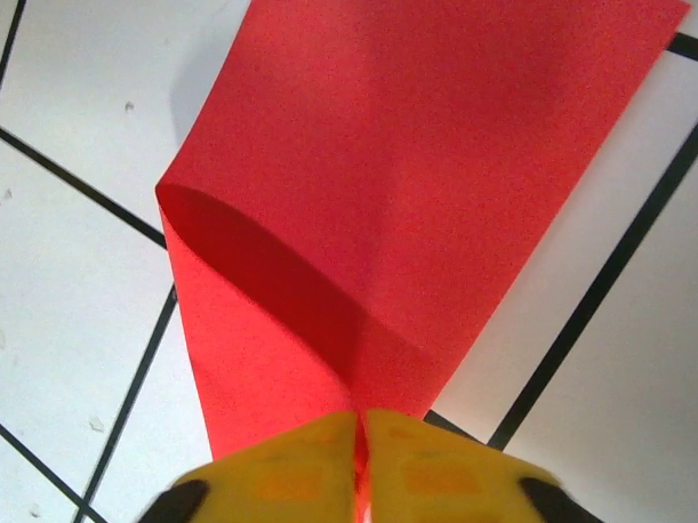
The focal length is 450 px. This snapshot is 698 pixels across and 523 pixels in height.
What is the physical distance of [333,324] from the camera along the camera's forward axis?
0.391ft

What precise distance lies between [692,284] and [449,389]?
58mm

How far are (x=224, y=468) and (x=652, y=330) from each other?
3.61 inches

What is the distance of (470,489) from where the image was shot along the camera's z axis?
0.218 ft

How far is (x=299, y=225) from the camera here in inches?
4.79

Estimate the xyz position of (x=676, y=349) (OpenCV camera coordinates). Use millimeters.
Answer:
(71, 19, 96)

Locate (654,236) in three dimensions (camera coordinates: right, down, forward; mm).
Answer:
(66, -5, 96)

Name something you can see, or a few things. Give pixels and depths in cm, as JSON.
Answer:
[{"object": "red paper", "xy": [419, 171], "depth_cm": 11.1}]

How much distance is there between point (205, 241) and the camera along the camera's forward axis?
13.1 cm

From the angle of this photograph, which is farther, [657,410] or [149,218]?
[149,218]

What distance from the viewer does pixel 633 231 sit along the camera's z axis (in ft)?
0.320

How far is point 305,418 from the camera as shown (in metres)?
0.124

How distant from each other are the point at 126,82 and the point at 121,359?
8.8cm

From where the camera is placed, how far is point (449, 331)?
0.110m

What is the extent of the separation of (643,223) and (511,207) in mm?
28

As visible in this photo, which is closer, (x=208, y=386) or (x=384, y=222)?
(x=384, y=222)

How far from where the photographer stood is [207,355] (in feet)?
0.439
